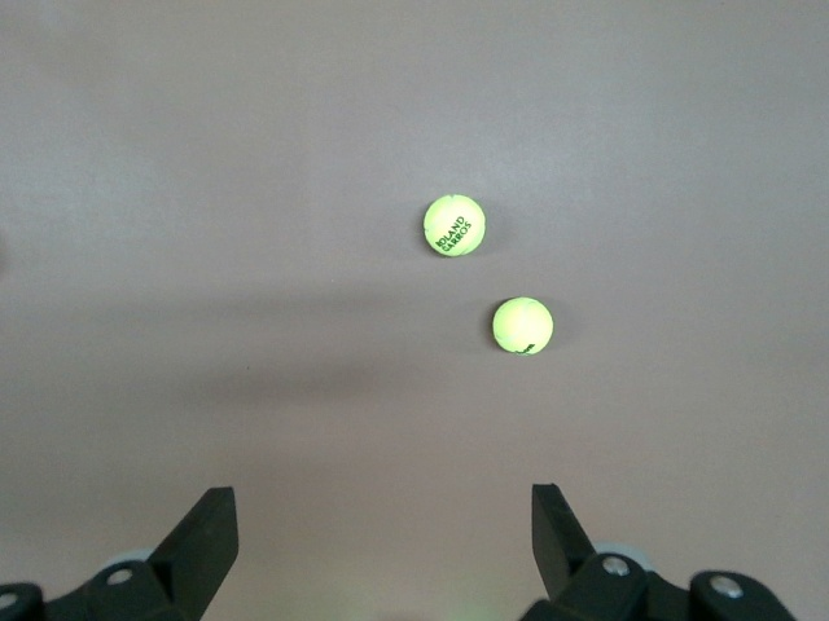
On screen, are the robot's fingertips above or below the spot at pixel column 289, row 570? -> above
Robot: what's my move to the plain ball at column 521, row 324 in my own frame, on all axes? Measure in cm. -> 13.1 cm to the right, then 0.0 cm up, then 40.3 cm forward
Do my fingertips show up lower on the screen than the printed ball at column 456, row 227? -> yes
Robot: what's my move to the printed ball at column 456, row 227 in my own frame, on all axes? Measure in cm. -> 5.7 cm to the right, then 10.7 cm up, then 39.1 cm forward
